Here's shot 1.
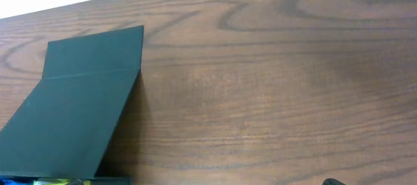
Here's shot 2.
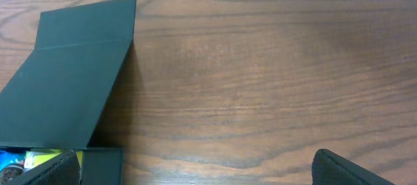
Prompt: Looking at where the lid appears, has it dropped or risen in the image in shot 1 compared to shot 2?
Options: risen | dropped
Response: dropped

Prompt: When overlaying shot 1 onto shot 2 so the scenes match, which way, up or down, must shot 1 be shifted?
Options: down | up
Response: up

